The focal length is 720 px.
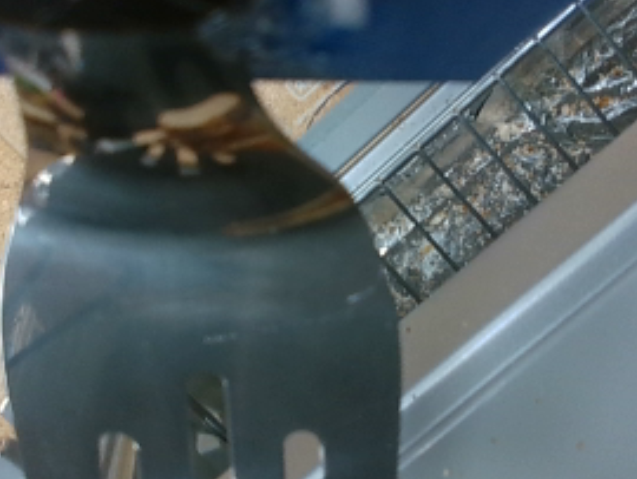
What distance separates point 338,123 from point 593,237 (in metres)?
0.181

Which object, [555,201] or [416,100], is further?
[416,100]

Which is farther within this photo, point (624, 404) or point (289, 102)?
point (289, 102)

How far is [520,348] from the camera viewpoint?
0.492ft

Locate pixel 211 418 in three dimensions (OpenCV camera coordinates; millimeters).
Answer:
(-41, 69, 277)

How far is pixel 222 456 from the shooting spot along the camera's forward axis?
0.261m

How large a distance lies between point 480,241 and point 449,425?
0.593 feet

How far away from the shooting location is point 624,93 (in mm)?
309

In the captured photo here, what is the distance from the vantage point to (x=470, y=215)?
0.322m

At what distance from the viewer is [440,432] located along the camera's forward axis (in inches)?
6.01

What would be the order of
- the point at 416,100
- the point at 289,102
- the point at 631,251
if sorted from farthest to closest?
the point at 289,102
the point at 416,100
the point at 631,251

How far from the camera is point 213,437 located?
268mm

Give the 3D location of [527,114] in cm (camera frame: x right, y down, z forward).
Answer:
(8.9, -5.3, 30.8)

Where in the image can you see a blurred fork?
[201,312]

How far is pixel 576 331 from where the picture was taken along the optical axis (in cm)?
14.9

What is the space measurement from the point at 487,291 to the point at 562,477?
0.137 feet

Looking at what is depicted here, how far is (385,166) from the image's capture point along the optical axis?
0.303 metres

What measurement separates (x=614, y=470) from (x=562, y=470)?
0.011 meters
